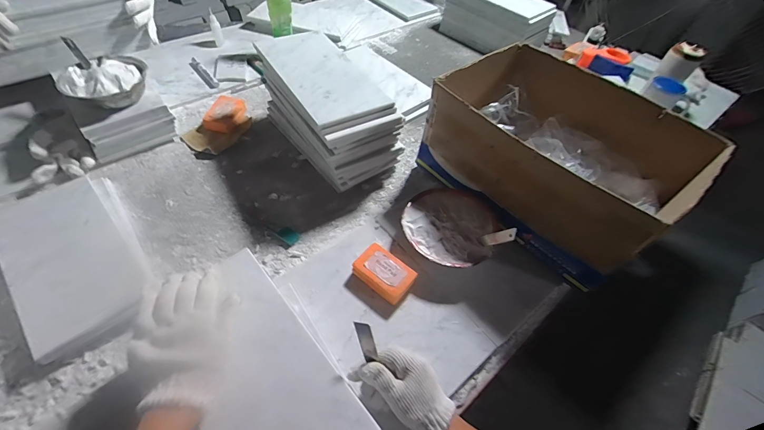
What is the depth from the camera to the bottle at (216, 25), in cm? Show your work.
Opposite edges: (209, 8), (221, 46)
Physical span parallel to the image plane: about 11.2 cm
Span in the image = sqrt((221 - 209)^2 + (46 - 8)^2) = 40 px
Focal length: about 350 px
Distance from the camera = focal length * physical span / span in the image = 350 * 11.2 / 40 = 98.0 cm
